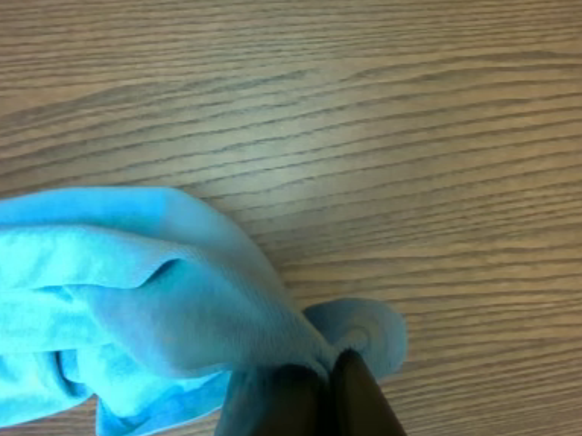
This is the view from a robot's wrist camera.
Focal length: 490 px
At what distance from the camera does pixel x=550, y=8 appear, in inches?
Approx. 12.3 in.
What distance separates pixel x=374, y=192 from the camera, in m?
Approx. 0.310 m.
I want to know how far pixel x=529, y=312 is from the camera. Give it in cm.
Approx. 31.3 cm.
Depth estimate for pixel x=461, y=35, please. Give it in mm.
Approx. 311 mm.
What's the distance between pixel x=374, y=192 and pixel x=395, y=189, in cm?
Approx. 1.4 cm.
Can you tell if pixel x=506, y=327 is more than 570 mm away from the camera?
No.
